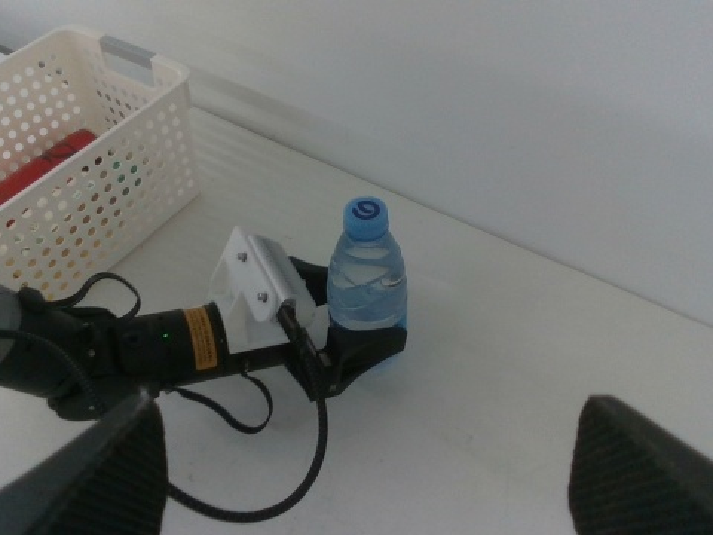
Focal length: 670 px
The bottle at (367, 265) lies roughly 36.5 centimetres from the fingertips.
